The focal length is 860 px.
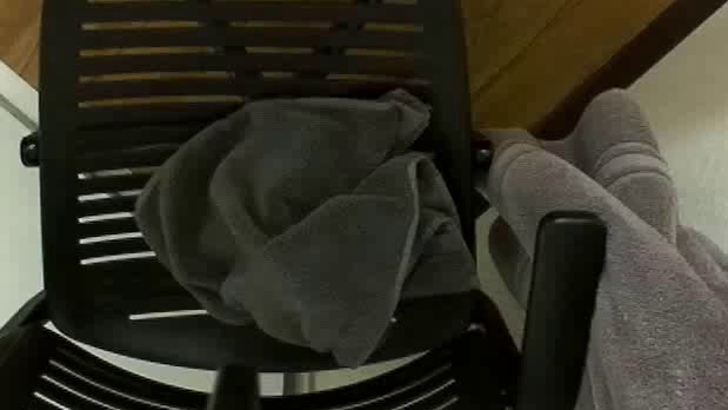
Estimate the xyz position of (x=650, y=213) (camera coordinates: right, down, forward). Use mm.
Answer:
(261, 9, 798)

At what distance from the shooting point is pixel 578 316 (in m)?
0.714

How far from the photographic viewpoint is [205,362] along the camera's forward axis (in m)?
0.901

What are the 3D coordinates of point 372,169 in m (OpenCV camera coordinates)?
(0.008, -0.037, 0.918)

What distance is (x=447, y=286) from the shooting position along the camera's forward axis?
0.927m

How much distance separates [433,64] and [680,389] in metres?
0.497

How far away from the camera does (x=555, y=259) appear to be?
2.305ft

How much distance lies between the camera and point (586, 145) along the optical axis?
961 mm

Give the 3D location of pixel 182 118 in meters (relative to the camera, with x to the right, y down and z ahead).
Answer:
(-0.195, -0.092, 0.936)

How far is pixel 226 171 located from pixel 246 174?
2.1cm

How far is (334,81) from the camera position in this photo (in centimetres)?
94.7

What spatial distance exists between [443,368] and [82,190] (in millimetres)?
425

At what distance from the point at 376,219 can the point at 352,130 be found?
9.8cm

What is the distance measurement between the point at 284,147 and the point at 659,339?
0.444m

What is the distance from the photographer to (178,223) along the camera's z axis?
902 millimetres

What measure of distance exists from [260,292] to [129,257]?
159mm

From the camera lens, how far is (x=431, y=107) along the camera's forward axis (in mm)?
954

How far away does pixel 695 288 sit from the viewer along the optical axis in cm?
60.9
